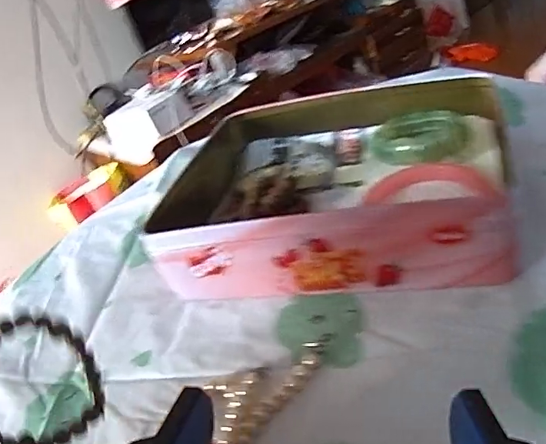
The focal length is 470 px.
Quick one: depth of the spot at pixel (111, 175)? Reply in plain English.
Answer:
Looks like 1.36 meters.
What's the range from the camera to the spot at pixel (34, 118)? Reply in plain English.
Answer:
Somewhere near 1.37 meters.
Does the camera see the spot at pixel (254, 24) from a shorter distance than the spot at pixel (453, 201)?
Answer:
nope
How far from the camera would you say the spot at pixel (314, 252) is? Reply in plain English.
Answer:
The camera is 0.22 meters from the spot at pixel (314, 252).
What is the depth value of the spot at pixel (316, 108)? Reply in plain English.
Answer:
0.34 meters or so.
